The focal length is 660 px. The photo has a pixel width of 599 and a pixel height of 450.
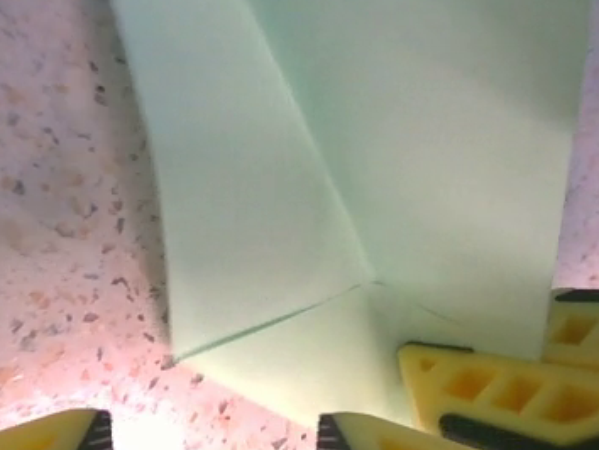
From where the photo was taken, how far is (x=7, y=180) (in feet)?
0.364

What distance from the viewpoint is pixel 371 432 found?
83 millimetres

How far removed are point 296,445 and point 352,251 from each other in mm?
49

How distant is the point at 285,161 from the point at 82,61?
1.99 inches

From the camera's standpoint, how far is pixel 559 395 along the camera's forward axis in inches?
5.19

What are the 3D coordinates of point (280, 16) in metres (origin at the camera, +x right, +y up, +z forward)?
(-0.004, 0.043, 0.136)

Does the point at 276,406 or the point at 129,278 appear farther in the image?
the point at 276,406

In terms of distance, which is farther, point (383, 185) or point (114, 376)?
point (383, 185)

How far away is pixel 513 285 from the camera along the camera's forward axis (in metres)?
0.153

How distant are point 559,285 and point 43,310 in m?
0.161

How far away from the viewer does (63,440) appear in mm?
75

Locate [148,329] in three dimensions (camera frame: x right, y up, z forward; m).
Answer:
(-0.031, -0.021, 0.132)

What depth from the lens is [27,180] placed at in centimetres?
11.3

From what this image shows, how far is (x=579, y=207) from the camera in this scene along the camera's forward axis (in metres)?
0.219

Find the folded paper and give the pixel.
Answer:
(410,83)

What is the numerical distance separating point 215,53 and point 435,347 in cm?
8.8

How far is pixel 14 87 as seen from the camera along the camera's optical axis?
10.9cm
